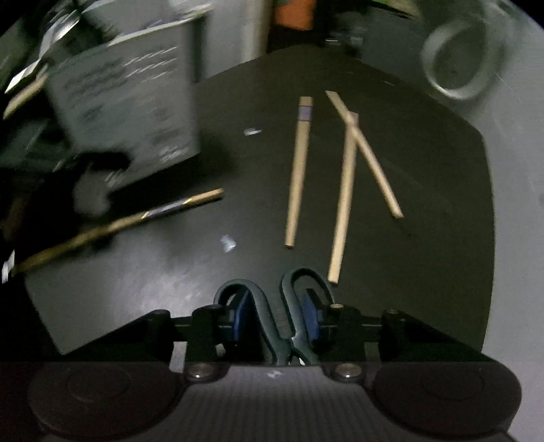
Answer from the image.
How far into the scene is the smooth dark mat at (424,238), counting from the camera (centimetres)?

22

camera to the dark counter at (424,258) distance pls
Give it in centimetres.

21

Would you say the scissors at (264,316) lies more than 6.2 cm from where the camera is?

yes

